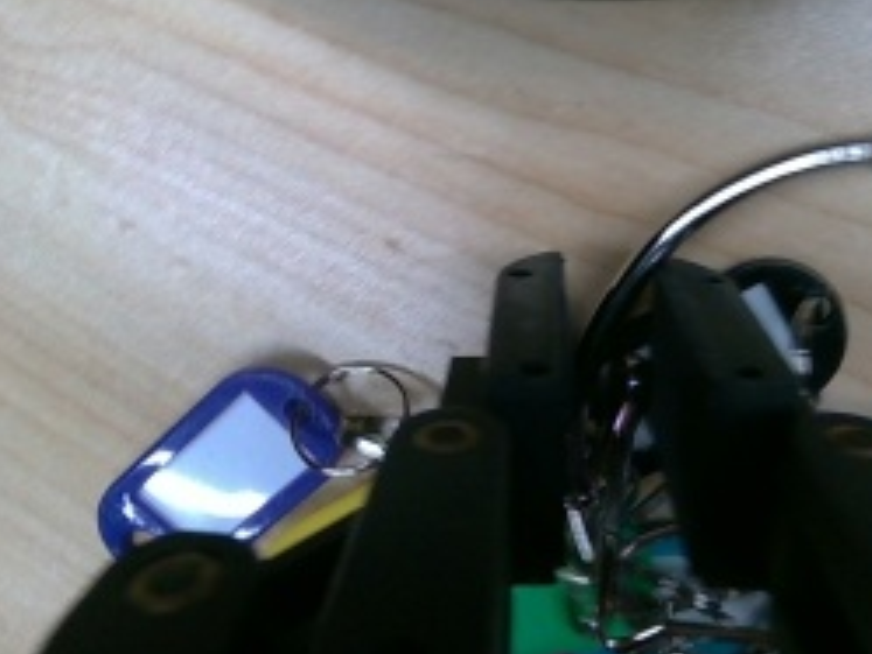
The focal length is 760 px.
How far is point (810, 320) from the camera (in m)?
0.11
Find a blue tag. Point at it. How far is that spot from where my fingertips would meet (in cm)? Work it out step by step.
Where the fingertips would meet: pixel (605, 338), depth ≈ 11.2 cm
Blue tag: pixel (218, 477), depth ≈ 11.6 cm
Ahead = object depth - fingertip depth = 11.6 - 11.2 = 0.4 cm
Right of the fingertips ≈ -5.9 cm
Down from the fingertips ≈ 2.2 cm
Distance = sqrt(ahead^2 + right^2 + down^2) = sqrt(0.4^2 + (-5.9)^2 + 2.2^2) = 6.3 cm
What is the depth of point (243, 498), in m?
0.12
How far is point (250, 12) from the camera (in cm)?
10.4
